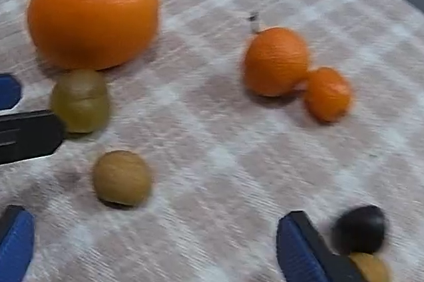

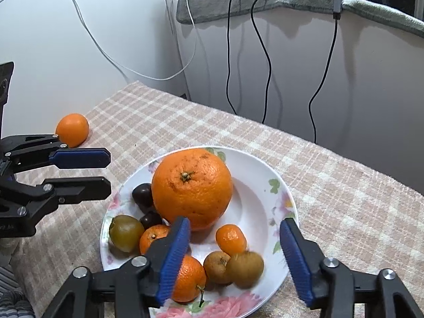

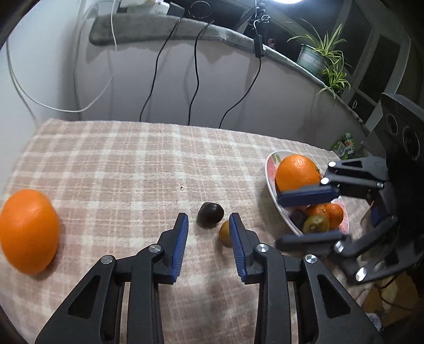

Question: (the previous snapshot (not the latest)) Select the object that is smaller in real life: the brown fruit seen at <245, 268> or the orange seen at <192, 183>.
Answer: the brown fruit

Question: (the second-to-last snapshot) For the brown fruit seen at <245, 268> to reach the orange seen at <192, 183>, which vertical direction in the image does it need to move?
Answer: up

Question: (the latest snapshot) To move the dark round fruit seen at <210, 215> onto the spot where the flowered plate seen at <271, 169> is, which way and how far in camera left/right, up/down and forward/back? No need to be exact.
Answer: right: 8 cm, then up: 5 cm, then forward: 6 cm

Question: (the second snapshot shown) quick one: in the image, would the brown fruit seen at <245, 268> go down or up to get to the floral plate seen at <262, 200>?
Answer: up

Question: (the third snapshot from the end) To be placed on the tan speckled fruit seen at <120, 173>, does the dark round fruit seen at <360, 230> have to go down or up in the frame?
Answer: up

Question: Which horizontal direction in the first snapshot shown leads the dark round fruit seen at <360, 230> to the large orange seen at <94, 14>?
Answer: left

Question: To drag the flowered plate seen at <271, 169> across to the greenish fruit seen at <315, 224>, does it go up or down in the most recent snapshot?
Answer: down

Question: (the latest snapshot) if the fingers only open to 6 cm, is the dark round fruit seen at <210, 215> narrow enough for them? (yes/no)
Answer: yes

